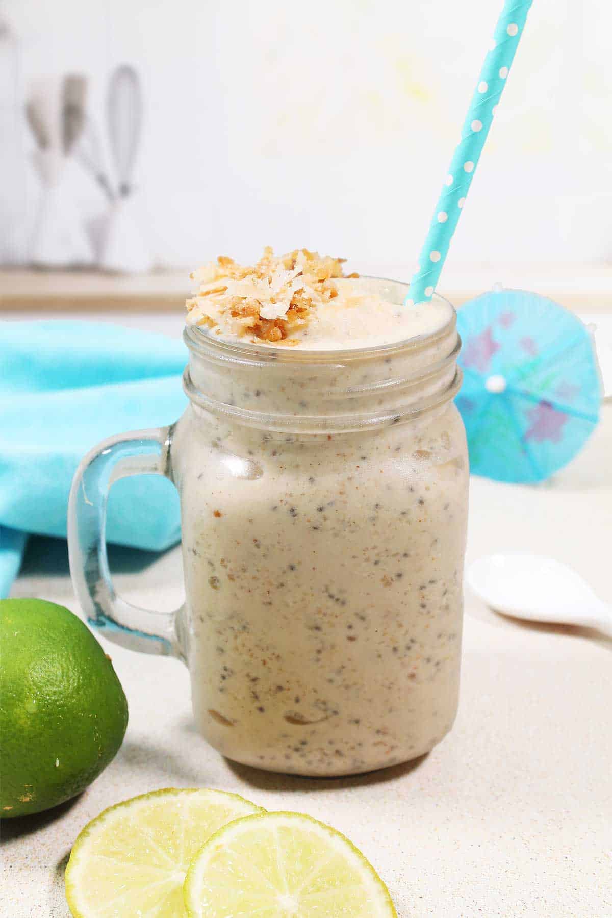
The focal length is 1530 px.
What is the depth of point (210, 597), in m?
0.419
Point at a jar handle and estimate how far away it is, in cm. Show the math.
Location: (94, 541)
Edge pixels: (108, 438), (123, 645)
Apparent size = sqrt((123 - 108)^2 + (645 - 438)^2) = 208 px
Actual size ≈ 6.1 cm
Distance = focal length * actual size / apparent size = 1530 * 6.1 / 208 = 44.9 cm
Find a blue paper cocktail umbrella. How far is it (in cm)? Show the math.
Location: (526, 385)
Edge pixels: (518, 290), (531, 481)
Apparent size = sqrt((531 - 518)^2 + (481 - 290)^2) = 191 px
Actual size ≈ 7.6 cm
Distance = focal length * actual size / apparent size = 1530 * 7.6 / 191 = 60.9 cm
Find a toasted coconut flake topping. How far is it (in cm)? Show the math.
Location: (262, 295)
Edge pixels: (187, 309), (354, 275)
Apparent size = sqrt((354 - 187)^2 + (309 - 275)^2) = 170 px
Actual size ≈ 4.5 cm
Distance = focal length * actual size / apparent size = 1530 * 4.5 / 170 = 40.5 cm
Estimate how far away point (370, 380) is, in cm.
39.3
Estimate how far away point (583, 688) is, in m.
0.478
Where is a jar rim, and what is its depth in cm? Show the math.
Location: (313, 355)
Edge pixels: (190, 350), (454, 328)
Apparent size = sqrt((454 - 190)^2 + (350 - 328)^2) = 265 px
Actual size ≈ 6.8 cm
Distance = focal length * actual size / apparent size = 1530 * 6.8 / 265 = 39.3 cm
